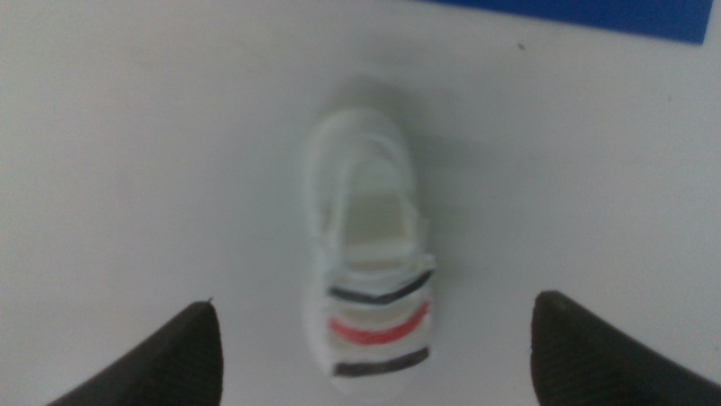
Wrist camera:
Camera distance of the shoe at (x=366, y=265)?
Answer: 207 mm
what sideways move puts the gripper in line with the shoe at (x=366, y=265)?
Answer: 2 mm left
